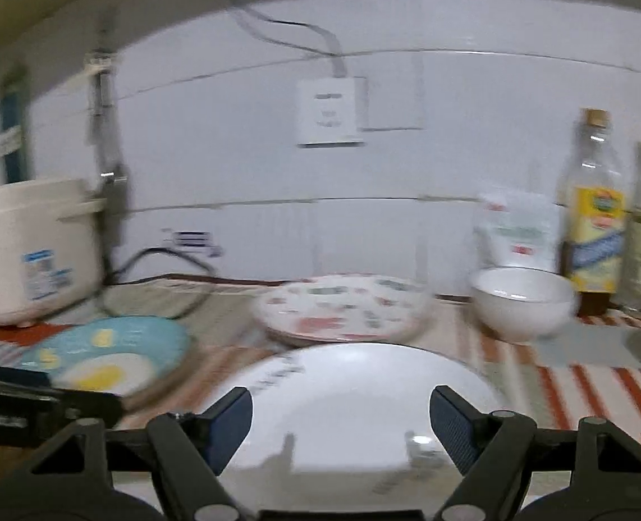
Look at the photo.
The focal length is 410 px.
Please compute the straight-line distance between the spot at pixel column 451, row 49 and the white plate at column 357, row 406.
~46.1 centimetres
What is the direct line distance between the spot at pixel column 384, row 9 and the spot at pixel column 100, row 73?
~49.1 centimetres
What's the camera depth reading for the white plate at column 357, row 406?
~30.7 centimetres
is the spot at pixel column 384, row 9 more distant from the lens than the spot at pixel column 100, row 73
no
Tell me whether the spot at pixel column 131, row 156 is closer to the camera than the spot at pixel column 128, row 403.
no
